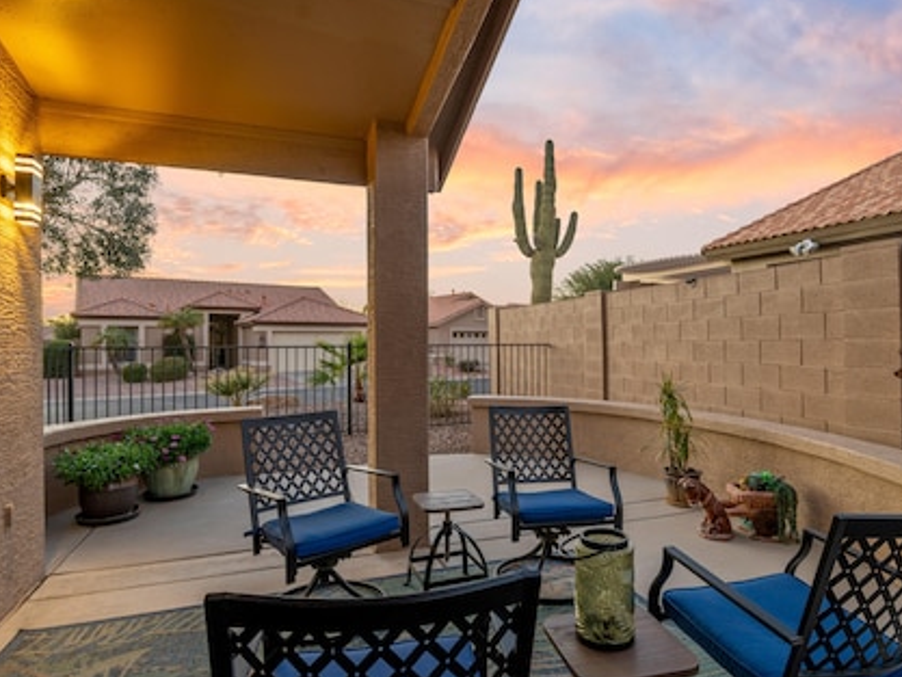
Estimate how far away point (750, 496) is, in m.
3.752
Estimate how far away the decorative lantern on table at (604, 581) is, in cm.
143.3
